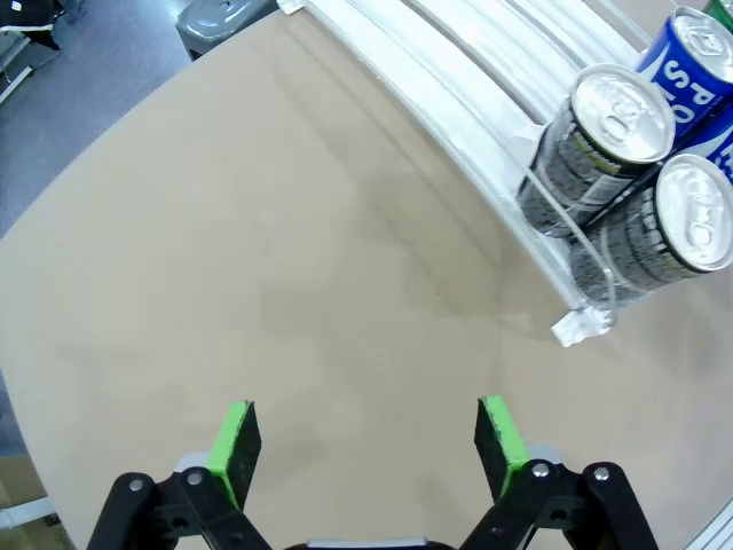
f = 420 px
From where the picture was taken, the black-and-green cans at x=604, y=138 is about fourteen centimetres away.
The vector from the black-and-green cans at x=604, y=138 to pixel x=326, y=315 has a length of nineteen centimetres.
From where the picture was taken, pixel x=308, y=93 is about thirty centimetres away.
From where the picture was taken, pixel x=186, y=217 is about twenty-nine centimetres away.
